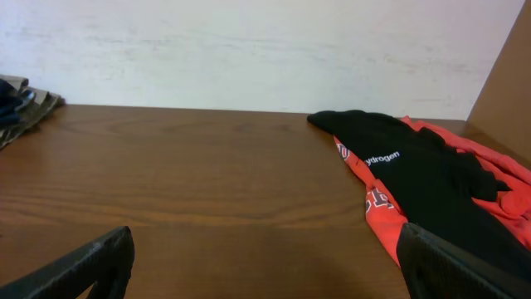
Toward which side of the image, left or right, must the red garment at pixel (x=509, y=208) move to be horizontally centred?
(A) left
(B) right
(A) left
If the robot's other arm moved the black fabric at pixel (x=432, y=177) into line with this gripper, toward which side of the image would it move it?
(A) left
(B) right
(A) left
